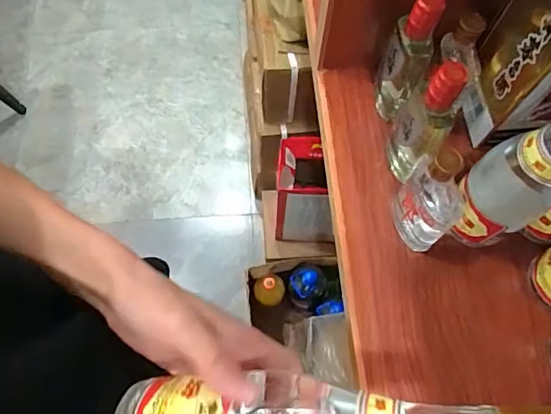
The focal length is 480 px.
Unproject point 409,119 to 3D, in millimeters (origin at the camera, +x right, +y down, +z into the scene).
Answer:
(130, -85, 465)

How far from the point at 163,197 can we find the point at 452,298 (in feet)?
4.417

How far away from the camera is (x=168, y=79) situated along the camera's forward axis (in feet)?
5.941

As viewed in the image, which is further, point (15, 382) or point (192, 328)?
point (192, 328)

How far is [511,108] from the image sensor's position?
488 millimetres

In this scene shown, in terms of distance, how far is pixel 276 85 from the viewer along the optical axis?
41.51 inches

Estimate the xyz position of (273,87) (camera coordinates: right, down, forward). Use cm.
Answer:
(-0.4, -26.4, 106.6)

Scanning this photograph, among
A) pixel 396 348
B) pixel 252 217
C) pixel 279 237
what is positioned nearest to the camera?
pixel 396 348

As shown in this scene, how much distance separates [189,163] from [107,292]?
4.735ft

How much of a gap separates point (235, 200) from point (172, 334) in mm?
1421

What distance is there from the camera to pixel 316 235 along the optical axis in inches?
53.38

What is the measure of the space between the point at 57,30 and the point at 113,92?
415mm

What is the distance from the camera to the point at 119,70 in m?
1.839

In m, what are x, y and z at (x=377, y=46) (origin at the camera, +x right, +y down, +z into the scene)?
(0.127, -0.200, 0.598)

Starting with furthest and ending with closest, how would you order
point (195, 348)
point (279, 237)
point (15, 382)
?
point (279, 237) → point (195, 348) → point (15, 382)

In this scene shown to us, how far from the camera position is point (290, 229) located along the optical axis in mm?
1352

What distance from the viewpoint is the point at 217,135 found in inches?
68.66

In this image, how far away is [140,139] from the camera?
1685 mm

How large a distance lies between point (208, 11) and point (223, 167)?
668 millimetres

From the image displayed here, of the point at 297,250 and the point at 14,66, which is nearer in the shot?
the point at 297,250

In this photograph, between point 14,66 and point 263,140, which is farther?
point 14,66

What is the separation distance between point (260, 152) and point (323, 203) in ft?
1.271

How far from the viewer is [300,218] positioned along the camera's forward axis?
1.233 meters
